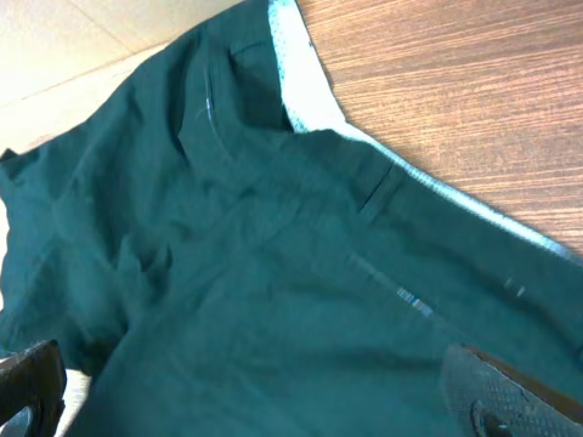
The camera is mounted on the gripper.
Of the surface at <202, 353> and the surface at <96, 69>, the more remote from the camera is the surface at <96, 69>.
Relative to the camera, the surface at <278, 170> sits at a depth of 34.4 centimeters.
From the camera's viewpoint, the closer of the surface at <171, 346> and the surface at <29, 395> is the surface at <29, 395>.
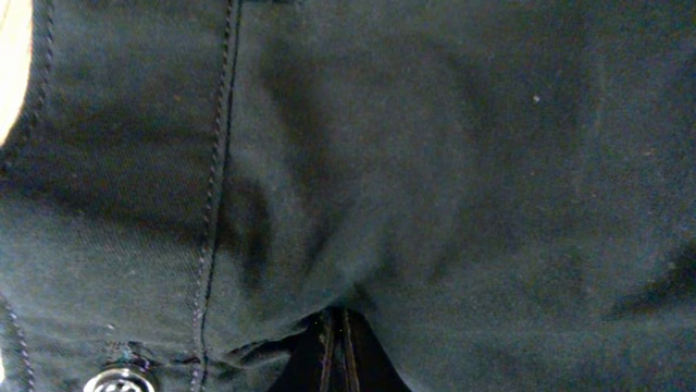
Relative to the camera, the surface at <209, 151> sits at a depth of 9.0 centimeters.
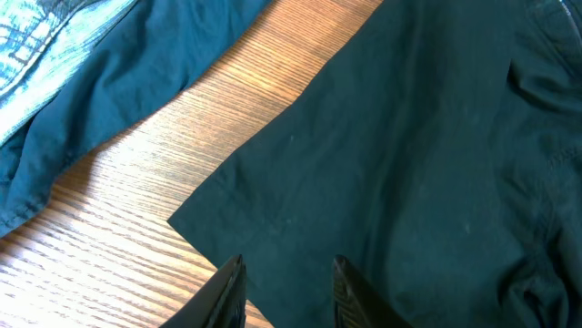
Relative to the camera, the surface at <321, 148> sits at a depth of 24.1 centimeters.
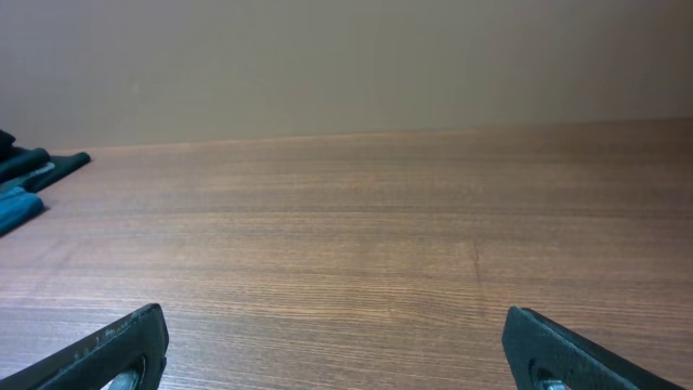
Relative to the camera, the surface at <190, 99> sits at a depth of 60.6 centimeters.
